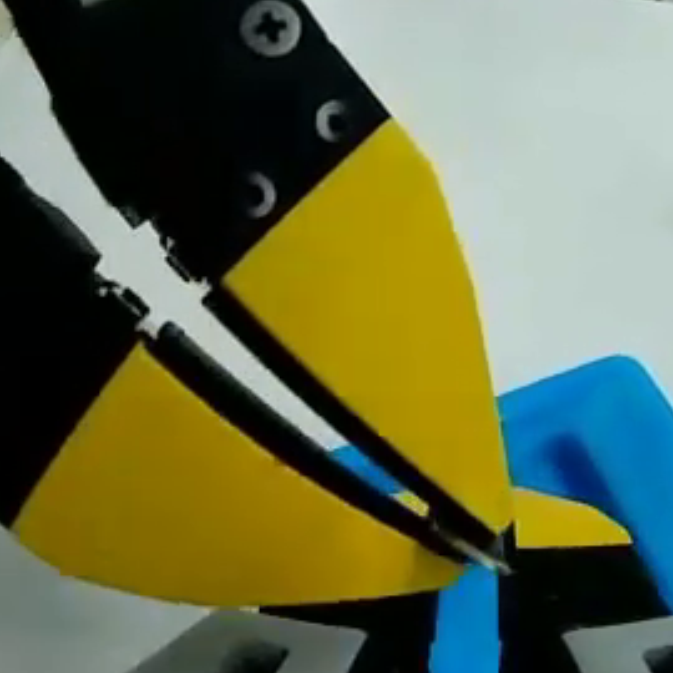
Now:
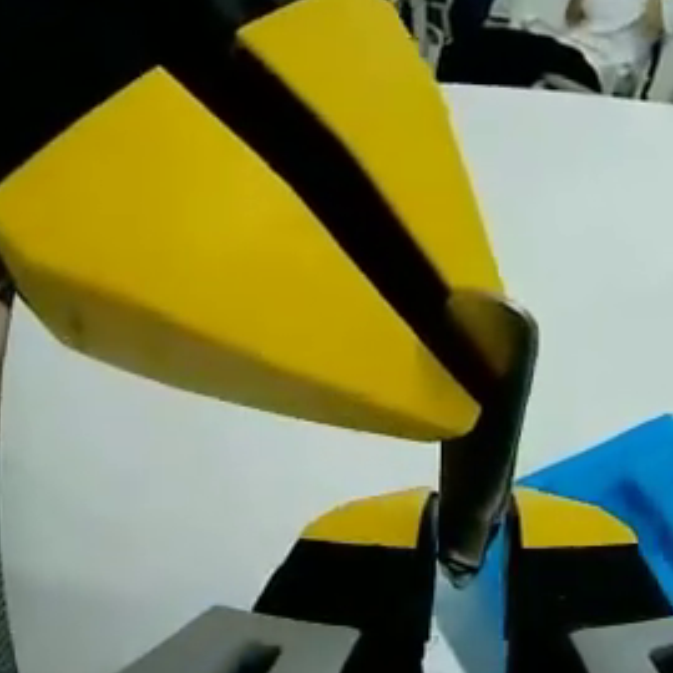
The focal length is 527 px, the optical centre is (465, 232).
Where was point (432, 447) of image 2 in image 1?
hidden
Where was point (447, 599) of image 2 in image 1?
hidden
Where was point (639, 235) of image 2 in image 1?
[624, 131]
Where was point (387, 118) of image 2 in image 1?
moved
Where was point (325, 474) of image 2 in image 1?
hidden
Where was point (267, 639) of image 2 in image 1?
on the gripper
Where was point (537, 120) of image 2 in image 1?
[518, 11]
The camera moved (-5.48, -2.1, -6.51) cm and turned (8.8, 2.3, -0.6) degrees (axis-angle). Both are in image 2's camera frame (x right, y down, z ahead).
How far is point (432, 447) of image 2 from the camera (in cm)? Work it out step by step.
Same point in image 1: hidden, so can't triangulate
Depth ≈ 25.7 cm
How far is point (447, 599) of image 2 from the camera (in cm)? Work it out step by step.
Same point in image 1: hidden, so can't triangulate
Depth ≈ 18.9 cm
